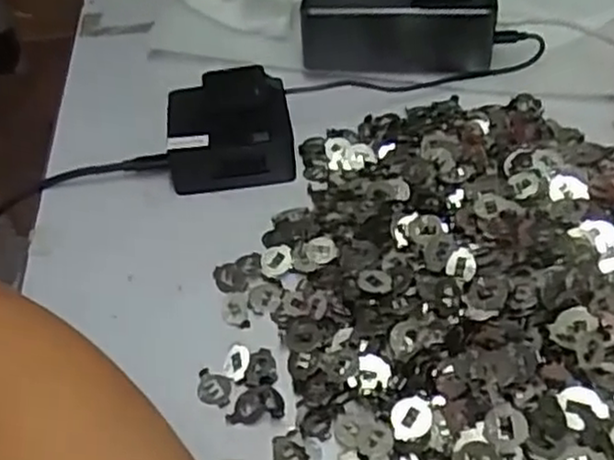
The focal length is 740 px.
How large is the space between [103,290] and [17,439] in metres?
0.163

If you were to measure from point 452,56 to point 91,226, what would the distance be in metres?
0.268

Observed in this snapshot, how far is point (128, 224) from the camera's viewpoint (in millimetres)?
444

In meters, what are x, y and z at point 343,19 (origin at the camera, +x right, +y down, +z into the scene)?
(0.024, -0.142, 0.500)

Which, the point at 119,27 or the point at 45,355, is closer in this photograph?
the point at 45,355

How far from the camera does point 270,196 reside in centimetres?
45.3

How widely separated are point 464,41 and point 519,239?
0.189 metres

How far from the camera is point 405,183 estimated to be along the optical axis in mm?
423

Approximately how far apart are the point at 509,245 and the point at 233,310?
14.4 cm

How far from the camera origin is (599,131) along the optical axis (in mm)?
479

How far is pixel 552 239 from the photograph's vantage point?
37.7 cm

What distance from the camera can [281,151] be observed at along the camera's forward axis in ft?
1.449

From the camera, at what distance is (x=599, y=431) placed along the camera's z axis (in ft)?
1.005

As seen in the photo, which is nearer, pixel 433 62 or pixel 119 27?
pixel 433 62

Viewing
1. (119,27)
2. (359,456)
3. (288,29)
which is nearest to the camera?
(359,456)

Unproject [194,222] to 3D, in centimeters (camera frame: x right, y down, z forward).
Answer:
(-6.8, -0.4, 43.8)

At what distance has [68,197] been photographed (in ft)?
1.519

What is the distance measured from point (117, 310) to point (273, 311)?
0.091 meters

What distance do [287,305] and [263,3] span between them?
27.5 centimetres

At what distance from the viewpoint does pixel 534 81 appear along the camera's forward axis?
0.514 m

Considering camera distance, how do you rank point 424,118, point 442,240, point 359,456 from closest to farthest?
point 359,456 < point 442,240 < point 424,118

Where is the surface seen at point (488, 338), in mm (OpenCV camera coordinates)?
(83, 50, 345)

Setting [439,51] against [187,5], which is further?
[187,5]
